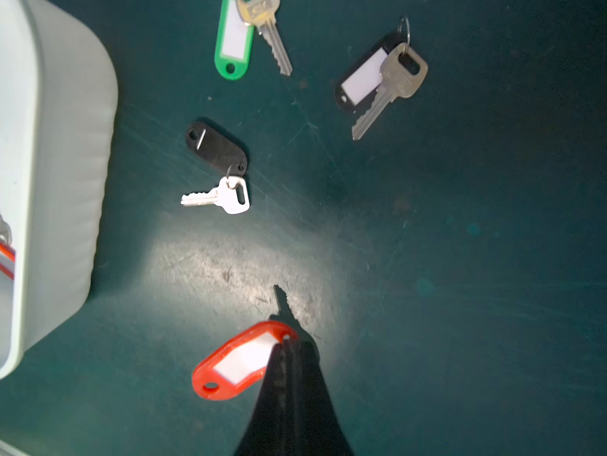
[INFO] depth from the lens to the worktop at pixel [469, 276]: 17.7 cm
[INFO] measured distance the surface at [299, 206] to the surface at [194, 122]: 9.1 cm
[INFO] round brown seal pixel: no round brown seal visible
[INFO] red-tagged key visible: yes
